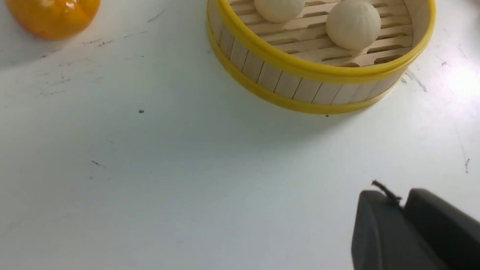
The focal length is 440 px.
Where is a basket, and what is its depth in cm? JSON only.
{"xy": [282, 59], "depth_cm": 36.3}
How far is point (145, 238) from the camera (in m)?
0.339
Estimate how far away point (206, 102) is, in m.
0.413
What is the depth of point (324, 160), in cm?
39.7
